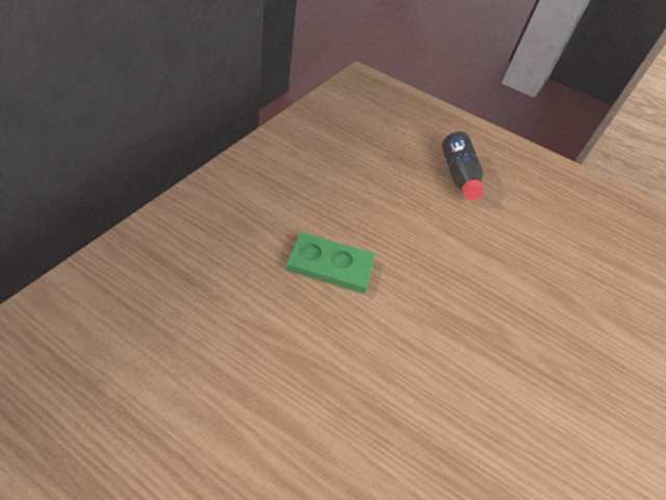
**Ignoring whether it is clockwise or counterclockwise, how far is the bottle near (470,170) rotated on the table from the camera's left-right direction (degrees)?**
About 87 deg.

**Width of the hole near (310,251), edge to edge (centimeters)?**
About 3.0 centimeters.

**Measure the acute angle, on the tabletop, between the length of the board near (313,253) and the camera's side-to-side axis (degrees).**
About 14 deg.

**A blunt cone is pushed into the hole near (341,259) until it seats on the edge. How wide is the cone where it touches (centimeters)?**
About 3.0 centimeters.

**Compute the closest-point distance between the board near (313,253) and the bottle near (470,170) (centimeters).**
About 19.8 centimeters.

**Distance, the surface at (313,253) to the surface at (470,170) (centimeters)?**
About 29.4 centimeters.

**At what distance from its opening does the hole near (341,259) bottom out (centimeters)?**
About 0.6 centimeters.

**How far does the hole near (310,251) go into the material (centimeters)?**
About 0.6 centimeters.

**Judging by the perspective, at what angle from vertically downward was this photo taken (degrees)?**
About 41 deg.

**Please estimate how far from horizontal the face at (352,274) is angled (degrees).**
About 0 deg.

